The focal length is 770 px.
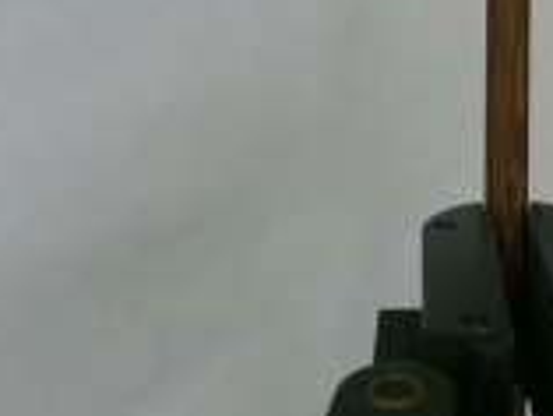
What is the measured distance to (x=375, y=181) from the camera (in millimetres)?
158

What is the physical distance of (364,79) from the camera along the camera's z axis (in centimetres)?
16.1

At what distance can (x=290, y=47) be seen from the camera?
0.16 m

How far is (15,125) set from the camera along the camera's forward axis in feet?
0.54

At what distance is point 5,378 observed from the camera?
6.28 inches

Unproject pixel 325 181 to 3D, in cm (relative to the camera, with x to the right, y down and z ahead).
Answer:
(1.1, -0.5, 15.9)

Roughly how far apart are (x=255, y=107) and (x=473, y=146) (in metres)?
0.05

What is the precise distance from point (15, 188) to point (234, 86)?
0.05 meters

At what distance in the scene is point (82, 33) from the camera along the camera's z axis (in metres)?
0.17

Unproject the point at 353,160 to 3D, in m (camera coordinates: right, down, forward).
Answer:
(0.017, -0.010, 0.159)

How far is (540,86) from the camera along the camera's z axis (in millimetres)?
158

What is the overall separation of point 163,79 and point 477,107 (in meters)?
0.07

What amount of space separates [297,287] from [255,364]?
0.057ft

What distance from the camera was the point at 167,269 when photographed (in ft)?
0.52

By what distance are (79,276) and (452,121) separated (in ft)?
0.27

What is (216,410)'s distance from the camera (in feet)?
0.51

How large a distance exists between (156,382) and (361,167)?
58 mm

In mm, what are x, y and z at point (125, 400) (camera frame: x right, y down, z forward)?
(-28, 37, 157)
